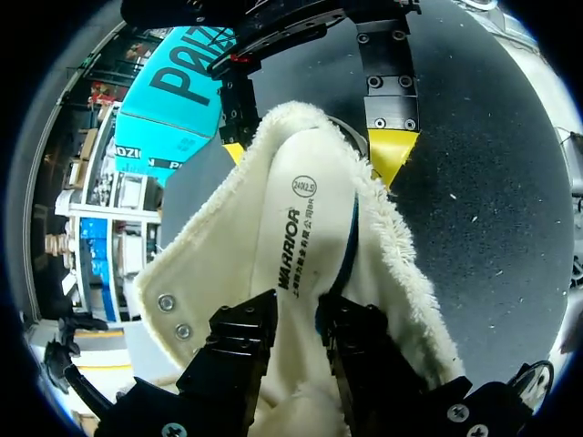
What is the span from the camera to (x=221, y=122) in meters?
0.241

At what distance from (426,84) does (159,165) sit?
0.442 metres

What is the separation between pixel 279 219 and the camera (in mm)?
105

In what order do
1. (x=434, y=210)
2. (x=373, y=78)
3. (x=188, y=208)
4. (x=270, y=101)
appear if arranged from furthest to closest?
(x=188, y=208) > (x=270, y=101) > (x=434, y=210) > (x=373, y=78)

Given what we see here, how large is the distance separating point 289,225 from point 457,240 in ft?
0.304

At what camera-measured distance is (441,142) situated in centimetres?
7.9

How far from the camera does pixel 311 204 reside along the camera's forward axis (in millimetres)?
96

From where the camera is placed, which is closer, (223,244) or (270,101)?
(223,244)

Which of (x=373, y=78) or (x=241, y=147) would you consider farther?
(x=241, y=147)

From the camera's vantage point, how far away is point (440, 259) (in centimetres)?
8.0

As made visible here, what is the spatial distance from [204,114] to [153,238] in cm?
237.3

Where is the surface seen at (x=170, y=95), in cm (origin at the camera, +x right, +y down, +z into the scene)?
(-17.2, -17.6, 17.6)

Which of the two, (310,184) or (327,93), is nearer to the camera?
(310,184)

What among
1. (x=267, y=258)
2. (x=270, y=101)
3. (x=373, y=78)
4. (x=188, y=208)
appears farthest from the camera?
(x=188, y=208)

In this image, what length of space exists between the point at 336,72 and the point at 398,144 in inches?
4.59

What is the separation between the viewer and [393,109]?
0.055m

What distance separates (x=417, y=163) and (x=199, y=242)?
122 millimetres

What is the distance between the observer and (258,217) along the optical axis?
10.4 centimetres

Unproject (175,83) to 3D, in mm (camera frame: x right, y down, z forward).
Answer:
(-171, -199, 176)

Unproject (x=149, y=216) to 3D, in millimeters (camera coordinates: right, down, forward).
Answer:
(-1714, -92, 1775)

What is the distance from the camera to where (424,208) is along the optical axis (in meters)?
0.087

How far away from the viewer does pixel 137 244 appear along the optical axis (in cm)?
161.0

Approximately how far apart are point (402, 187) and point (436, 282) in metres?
0.057
